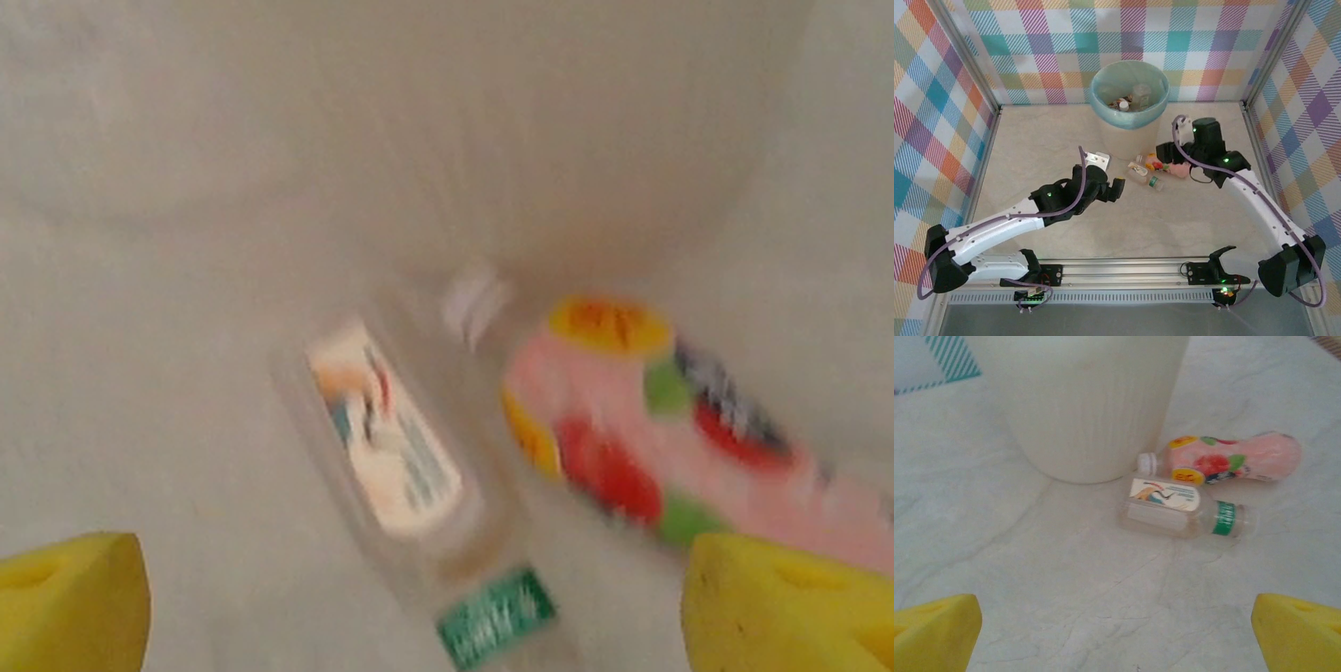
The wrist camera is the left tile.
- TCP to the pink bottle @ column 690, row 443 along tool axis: 0.142 meters
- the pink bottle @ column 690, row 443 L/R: right
